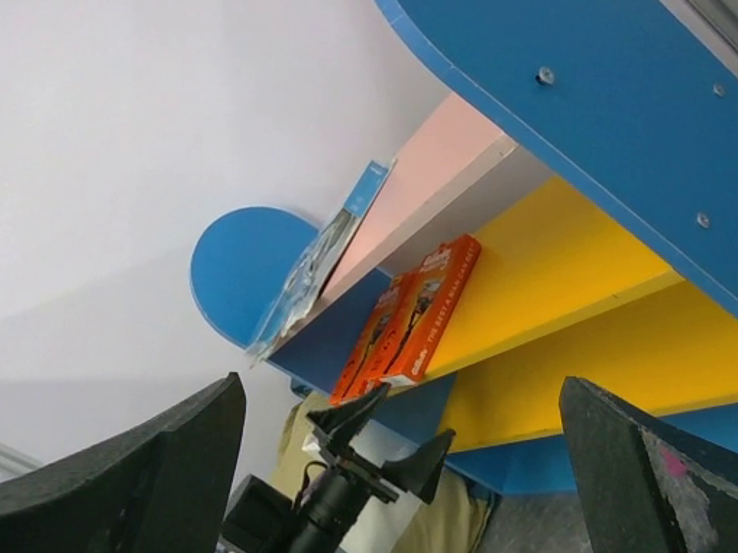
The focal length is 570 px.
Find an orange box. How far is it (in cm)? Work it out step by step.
Location: (413, 338)
Endpoints: (390, 383), (462, 236)
Span in the image = sqrt((462 - 390)^2 + (383 - 236)^2) = 164 px
True span ≈ 18.1 cm
Distance = focal length * true span / span in the image = 570 * 18.1 / 164 = 62.9 cm
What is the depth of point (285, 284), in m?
0.69
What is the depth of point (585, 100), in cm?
31.2
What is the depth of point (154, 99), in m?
0.72
